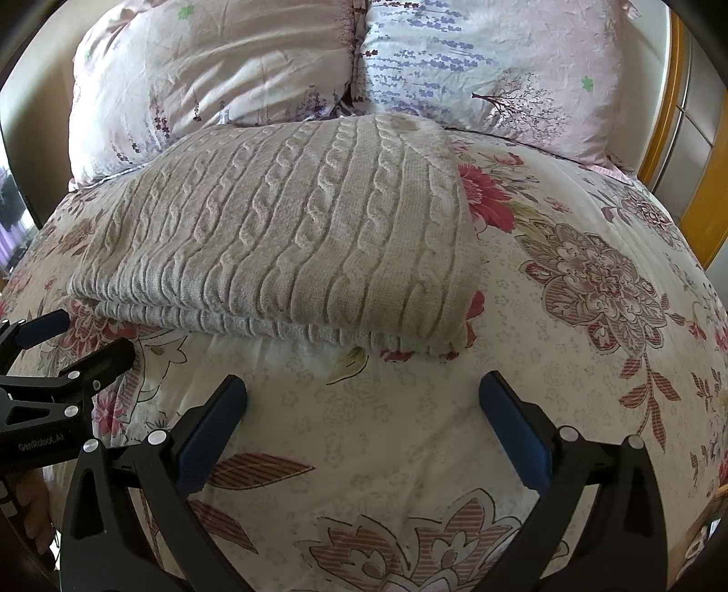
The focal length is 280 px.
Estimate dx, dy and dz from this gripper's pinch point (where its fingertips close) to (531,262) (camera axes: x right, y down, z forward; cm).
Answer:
(10.5, -5.7, 2.5)

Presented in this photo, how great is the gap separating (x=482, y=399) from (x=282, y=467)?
0.262ft

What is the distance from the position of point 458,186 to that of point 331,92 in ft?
0.802

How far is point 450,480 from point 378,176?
5.30 inches

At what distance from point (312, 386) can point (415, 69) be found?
333 mm

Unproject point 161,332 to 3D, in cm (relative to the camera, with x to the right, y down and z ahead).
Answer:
(-10.4, 1.9, 11.7)

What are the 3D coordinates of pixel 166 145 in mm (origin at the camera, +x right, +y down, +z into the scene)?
(-261, -199, 266)

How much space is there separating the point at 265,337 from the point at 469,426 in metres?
0.093

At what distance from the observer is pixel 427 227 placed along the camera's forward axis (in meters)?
0.106

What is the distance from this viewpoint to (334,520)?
72 mm

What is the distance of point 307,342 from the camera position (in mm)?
117

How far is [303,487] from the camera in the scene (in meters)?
0.080

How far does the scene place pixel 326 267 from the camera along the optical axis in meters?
0.098

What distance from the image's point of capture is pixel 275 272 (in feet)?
0.321

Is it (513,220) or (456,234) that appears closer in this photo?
(456,234)

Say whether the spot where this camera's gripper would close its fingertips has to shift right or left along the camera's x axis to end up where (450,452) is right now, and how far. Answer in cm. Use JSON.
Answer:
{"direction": "right", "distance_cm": 3.1}

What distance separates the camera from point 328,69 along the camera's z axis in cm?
24.4

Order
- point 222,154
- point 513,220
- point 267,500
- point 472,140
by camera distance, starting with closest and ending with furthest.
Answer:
point 267,500
point 222,154
point 513,220
point 472,140

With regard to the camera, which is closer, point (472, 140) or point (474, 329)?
point (474, 329)

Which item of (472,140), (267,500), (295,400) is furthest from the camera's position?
(472,140)

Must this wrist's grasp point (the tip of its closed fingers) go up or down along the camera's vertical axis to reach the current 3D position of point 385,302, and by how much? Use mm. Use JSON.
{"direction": "up", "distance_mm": 34}

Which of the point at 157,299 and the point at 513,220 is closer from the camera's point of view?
the point at 157,299

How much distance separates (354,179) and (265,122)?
0.222 m

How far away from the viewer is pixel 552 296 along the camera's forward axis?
136 millimetres

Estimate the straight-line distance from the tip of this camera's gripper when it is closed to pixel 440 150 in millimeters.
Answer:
130

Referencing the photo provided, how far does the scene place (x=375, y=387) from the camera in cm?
10.5

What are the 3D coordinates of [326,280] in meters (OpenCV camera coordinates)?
(-0.012, -0.005, 0.095)
